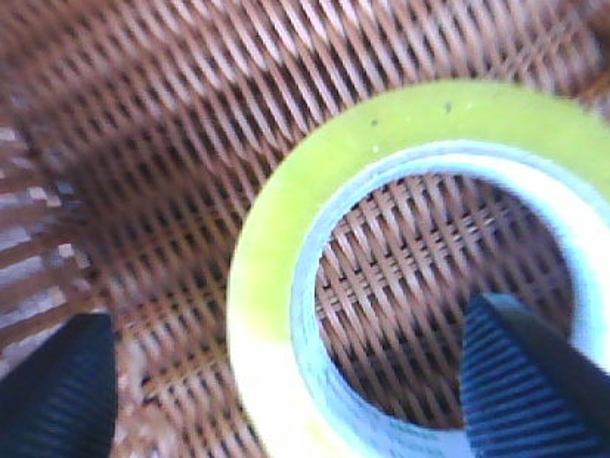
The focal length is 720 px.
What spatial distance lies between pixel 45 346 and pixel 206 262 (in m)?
0.131

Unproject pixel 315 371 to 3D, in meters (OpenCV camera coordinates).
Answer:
(0.003, 0.038, 0.197)

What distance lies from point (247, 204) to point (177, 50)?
0.180 ft

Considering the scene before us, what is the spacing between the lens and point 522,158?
17.9 cm

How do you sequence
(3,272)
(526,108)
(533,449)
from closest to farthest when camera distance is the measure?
(533,449) → (526,108) → (3,272)

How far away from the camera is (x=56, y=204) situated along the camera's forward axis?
23.8 cm

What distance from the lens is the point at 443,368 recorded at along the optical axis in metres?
0.229

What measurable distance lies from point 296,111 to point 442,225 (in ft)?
0.191

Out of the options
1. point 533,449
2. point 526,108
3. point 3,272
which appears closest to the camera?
point 533,449

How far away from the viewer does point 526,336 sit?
0.334 feet

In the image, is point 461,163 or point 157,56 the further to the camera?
point 157,56

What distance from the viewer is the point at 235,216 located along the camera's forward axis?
0.766 ft

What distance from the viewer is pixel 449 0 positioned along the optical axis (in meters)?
0.222

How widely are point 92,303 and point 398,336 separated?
98 millimetres

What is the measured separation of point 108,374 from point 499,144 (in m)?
0.110

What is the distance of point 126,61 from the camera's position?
0.233 metres

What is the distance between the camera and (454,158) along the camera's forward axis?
0.190m

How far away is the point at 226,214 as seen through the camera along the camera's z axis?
9.19 inches

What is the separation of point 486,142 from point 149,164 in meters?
0.110

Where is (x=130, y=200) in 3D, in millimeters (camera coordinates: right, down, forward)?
(-57, -9, 236)

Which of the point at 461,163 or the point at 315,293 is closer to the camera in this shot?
the point at 461,163

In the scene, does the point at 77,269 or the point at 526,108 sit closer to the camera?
the point at 526,108

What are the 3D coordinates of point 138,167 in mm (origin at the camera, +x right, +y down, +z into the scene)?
(-54, -20, 234)
